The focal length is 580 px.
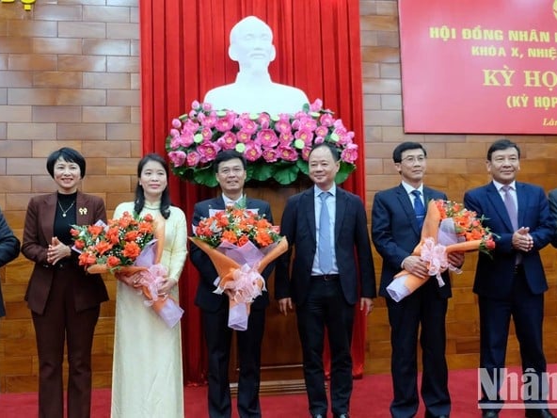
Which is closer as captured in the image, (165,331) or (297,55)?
(165,331)

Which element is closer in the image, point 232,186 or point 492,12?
point 232,186

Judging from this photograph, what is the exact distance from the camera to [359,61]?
14.4 feet

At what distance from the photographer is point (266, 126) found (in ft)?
11.0

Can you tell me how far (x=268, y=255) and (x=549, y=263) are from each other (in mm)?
2850

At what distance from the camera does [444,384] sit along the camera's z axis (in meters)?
2.91

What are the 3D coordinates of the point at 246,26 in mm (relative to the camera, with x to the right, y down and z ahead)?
(-211, -1217, 3896)

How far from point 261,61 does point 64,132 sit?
57.2 inches

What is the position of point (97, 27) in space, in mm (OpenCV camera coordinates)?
(-1283, -1282, 4103)

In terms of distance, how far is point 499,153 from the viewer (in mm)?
3062

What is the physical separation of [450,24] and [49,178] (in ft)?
10.4

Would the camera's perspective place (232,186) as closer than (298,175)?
Yes

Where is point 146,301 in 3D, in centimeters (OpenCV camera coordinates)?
(-59, 41, 258)

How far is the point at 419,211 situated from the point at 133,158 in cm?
211

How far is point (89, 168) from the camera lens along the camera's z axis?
159 inches

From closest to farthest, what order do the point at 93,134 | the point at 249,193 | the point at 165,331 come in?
the point at 165,331
the point at 249,193
the point at 93,134

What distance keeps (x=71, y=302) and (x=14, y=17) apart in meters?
2.35

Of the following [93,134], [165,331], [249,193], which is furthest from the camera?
[93,134]

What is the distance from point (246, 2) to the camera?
428 cm

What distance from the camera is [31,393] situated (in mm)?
3854

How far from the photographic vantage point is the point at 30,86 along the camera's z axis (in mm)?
3995

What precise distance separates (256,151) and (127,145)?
1227mm

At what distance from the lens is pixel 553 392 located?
130 inches
